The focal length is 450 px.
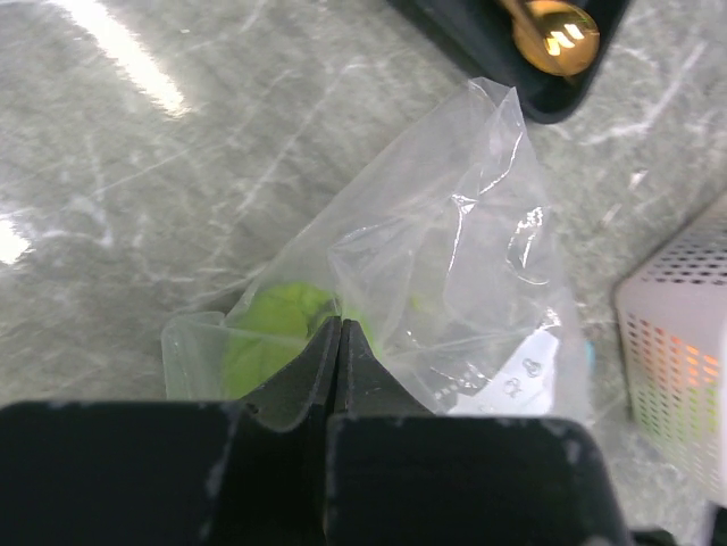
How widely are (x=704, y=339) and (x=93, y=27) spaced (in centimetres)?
39.3

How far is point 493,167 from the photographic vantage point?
0.279m

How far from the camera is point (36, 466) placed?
0.099 feet

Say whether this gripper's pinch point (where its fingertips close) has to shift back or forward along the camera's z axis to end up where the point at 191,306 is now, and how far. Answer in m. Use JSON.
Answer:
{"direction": "forward", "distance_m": 0.065}

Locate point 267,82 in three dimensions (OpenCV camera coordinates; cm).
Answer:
(-4.4, -9.0, 20.6)

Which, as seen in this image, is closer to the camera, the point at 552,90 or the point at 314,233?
the point at 314,233

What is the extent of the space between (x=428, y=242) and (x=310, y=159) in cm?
8.7

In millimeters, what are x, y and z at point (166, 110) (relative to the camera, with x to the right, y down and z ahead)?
(-84, -70, 189)

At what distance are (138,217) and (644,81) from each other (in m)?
0.368

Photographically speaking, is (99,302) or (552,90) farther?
(552,90)

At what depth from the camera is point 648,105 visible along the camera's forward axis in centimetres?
34.6

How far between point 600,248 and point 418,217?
192 mm

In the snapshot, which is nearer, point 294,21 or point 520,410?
point 294,21

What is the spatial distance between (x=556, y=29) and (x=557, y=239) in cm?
14.2

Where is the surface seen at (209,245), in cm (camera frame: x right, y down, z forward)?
(-7.2, -1.5, 21.1)

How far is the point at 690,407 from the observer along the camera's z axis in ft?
1.187

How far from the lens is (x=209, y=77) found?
0.194 m

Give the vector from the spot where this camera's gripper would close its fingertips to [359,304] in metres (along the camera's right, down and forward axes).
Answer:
(0.005, -0.002, 0.099)

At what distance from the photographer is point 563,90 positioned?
0.911 feet

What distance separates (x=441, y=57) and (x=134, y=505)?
0.264 metres

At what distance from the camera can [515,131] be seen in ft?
0.927

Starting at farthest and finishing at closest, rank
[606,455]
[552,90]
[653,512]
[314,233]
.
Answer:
1. [653,512]
2. [606,455]
3. [552,90]
4. [314,233]

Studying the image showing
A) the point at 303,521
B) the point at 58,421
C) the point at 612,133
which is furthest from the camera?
the point at 612,133

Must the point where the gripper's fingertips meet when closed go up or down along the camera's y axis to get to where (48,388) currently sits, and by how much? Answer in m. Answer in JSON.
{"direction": "down", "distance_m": 0.032}

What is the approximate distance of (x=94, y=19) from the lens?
0.170 metres

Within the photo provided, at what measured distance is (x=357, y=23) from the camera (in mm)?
219

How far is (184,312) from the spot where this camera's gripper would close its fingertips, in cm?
10.2
